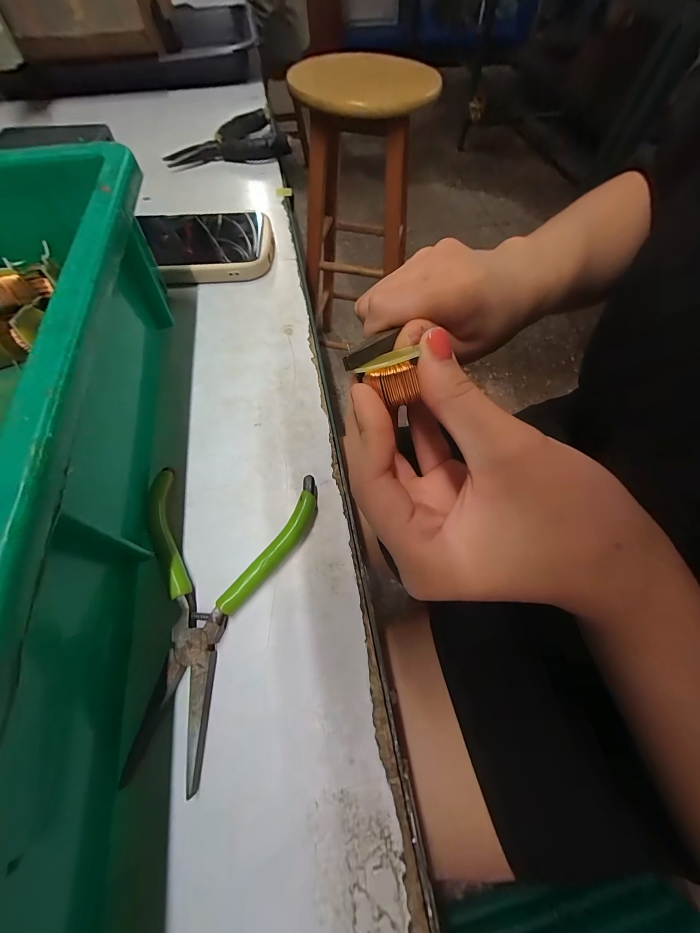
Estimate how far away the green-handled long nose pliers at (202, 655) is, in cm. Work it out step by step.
Edges: (162, 469), (128, 784)
True span across the line of sight: about 13.4 cm
Span in the image = sqrt((162 - 128)^2 + (784 - 469)^2) = 317 px
Focal length: about 320 px
Distance from the camera = focal length * true span / span in the image = 320 * 13.4 / 317 = 13.5 cm
